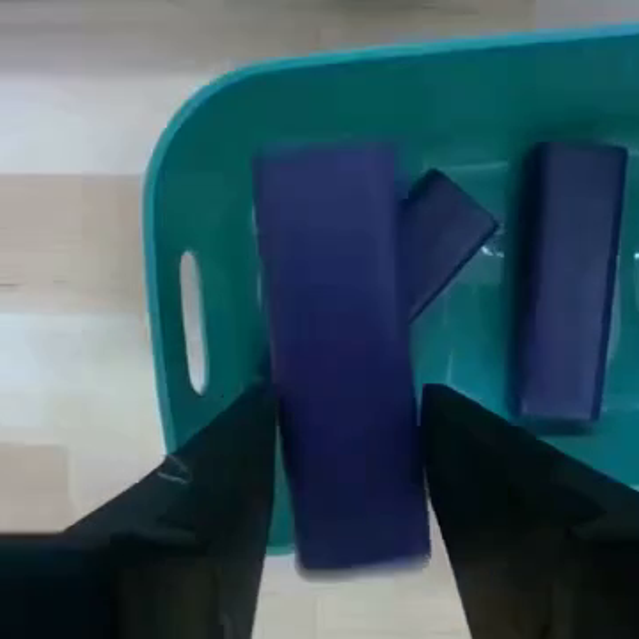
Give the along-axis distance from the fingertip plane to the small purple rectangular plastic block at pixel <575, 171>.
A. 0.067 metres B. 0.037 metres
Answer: A.
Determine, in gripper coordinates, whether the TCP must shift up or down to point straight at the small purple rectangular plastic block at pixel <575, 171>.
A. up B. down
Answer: A.
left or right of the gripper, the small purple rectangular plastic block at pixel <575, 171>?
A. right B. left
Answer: A.
